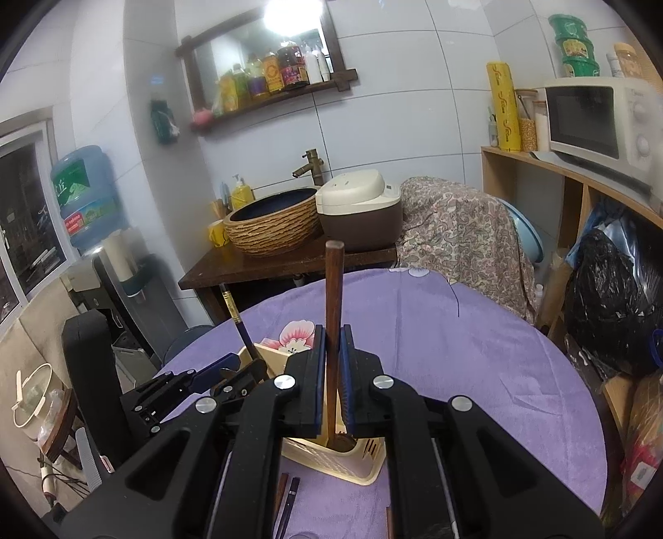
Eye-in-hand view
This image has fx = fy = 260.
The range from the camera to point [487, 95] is 77 centimeters.
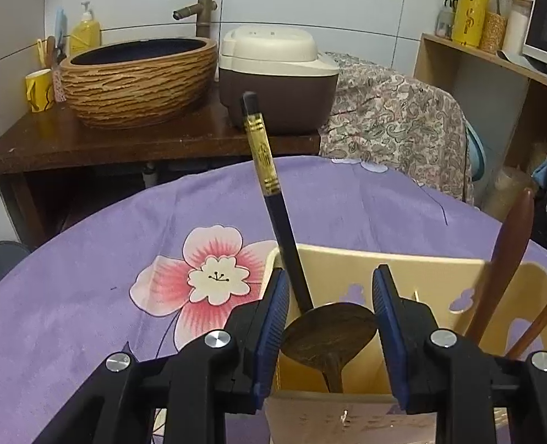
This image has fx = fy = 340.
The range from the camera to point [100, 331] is 27 centimeters.
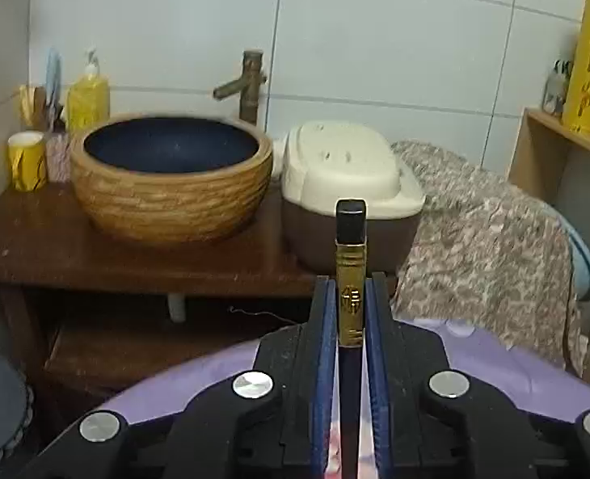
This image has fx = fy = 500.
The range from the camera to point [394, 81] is 114 centimeters.
